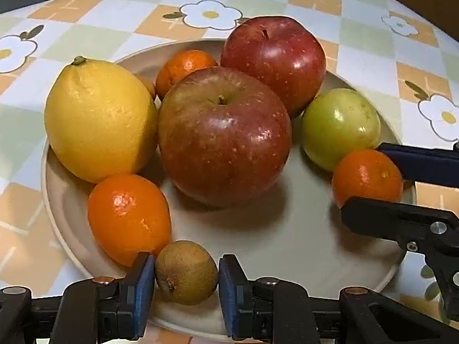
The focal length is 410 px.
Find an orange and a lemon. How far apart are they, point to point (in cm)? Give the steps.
Orange: at (127, 210), depth ≈ 16.7 cm
Lemon: at (100, 113), depth ≈ 17.3 cm
Gap across the image ≈ 4.4 cm
Depth gap = 17.3 − 16.7 = 0.6 cm
Distance = √(gap across the image² + depth gap²) = √(4.4² + 0.6²) = 4.4 cm
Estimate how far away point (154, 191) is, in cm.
17.6
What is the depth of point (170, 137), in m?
0.172
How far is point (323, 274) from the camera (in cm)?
18.3
